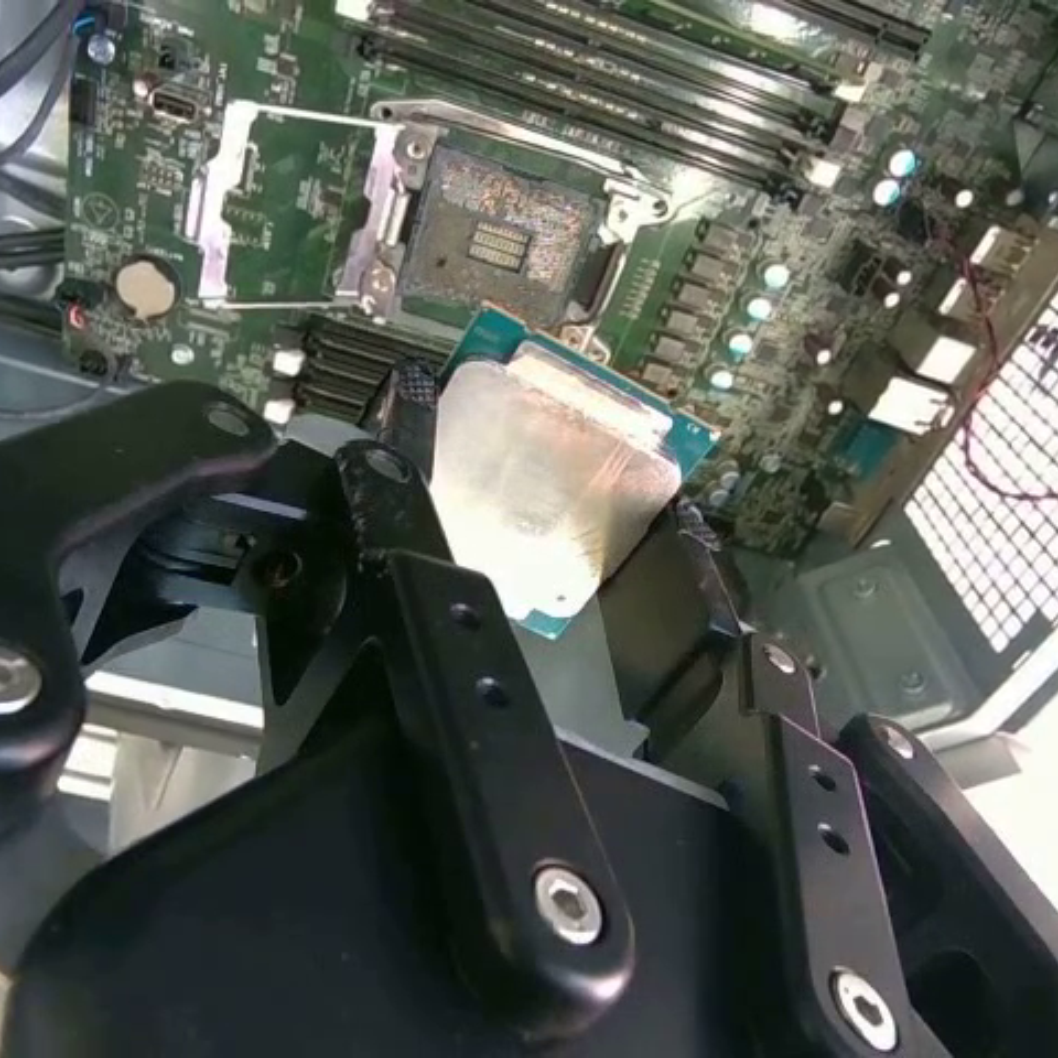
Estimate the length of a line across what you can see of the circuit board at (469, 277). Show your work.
Real size ≈ 30.2 cm
Edge pixels: (69, 277), (944, 277)
Size in pixels = 944 - 69 = 875 px
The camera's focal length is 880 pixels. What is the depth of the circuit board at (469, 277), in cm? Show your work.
Distance from the camera = focal length × real size / size in pixels = 880 × 30.2 / 875 = 30.4 cm
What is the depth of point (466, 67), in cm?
26.4
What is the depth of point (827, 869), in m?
0.079
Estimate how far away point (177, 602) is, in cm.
10.6
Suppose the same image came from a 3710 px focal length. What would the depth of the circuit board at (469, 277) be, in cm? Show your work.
Distance from the camera = focal length × real size / size in pixels = 3710 × 30.2 / 875 = 128.0 cm
